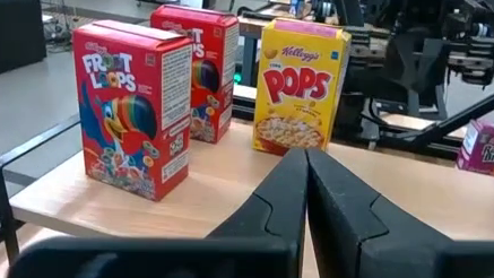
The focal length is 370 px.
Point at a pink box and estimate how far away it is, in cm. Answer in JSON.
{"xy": [493, 140], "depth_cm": 55.1}
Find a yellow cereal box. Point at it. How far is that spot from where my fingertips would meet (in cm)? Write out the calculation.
Where the fingertips would meet: at (309, 167), depth ≈ 11.0 cm
Yellow cereal box: at (304, 46), depth ≈ 31.9 cm
Forward = object depth − fingertip depth = 31.9 − 11.0 = 20.9 cm
Right of the fingertips ≈ 1.5 cm
Down from the fingertips ≈ -6.8 cm
Total distance = √(forward² + right² + down²) = √(20.9² + 1.5² + (-6.8)²) = 22.0 cm
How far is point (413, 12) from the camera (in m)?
0.448
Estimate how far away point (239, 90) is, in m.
0.852
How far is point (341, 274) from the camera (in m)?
0.071
